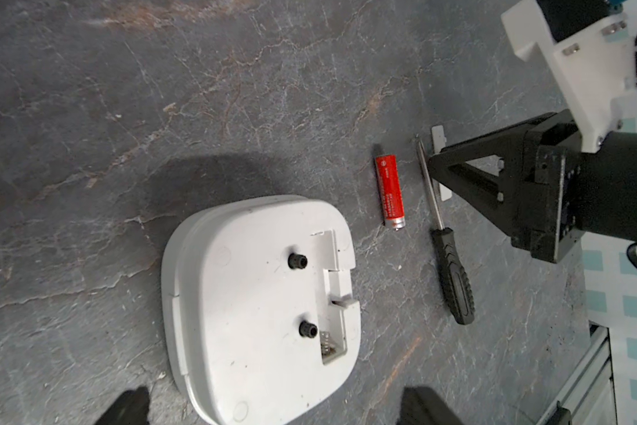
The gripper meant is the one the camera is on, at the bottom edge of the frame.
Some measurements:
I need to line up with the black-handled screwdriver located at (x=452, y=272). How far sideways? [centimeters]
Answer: 14.3 right
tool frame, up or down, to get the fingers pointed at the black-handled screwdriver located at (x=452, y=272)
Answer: down
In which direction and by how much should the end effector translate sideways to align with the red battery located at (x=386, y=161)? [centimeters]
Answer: 7.9 right
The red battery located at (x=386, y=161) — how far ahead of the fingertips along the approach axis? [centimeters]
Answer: 18.1
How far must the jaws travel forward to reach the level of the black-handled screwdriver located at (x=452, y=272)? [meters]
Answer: 0.183
